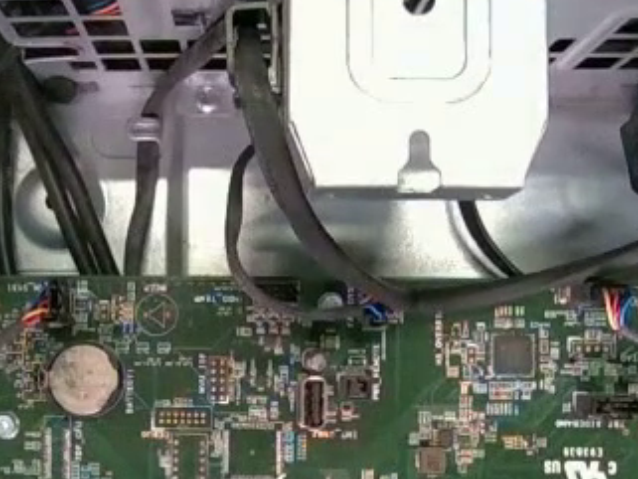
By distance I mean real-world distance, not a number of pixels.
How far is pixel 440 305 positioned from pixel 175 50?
0.103 m

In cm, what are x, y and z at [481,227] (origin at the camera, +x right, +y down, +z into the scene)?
(4.6, -0.3, 23.8)

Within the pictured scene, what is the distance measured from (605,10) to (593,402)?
0.103 m

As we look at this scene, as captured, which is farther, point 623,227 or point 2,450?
point 623,227

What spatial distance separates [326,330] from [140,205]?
70 mm

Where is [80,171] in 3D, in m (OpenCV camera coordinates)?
(-0.075, -0.022, 0.245)

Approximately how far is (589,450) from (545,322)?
0.125ft

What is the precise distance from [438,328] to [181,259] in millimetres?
80

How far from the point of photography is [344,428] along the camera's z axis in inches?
8.86

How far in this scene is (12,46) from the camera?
216 millimetres

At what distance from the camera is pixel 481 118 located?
15.5 centimetres

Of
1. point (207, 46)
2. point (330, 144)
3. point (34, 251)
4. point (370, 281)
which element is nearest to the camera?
point (330, 144)

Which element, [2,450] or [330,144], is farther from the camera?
[2,450]

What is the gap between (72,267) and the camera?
0.241m

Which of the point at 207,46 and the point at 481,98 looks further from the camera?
the point at 207,46

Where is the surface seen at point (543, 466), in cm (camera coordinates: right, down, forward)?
(6.4, 6.5, 22.9)

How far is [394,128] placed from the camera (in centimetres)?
15.3

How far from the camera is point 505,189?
0.155 metres

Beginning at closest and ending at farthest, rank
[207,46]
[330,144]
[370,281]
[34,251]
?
[330,144], [370,281], [207,46], [34,251]

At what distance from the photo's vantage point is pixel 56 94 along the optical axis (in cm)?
24.6

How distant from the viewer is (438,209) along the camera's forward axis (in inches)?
9.84

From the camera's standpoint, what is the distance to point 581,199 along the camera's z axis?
10.02 inches
